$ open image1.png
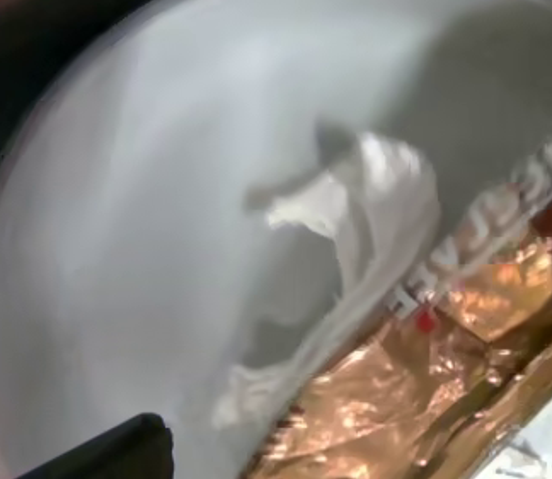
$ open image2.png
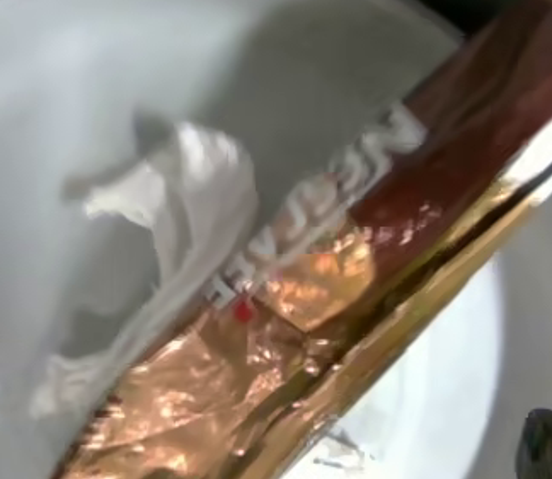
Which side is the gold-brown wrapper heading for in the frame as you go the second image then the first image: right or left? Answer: right
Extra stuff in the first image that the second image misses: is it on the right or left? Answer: left
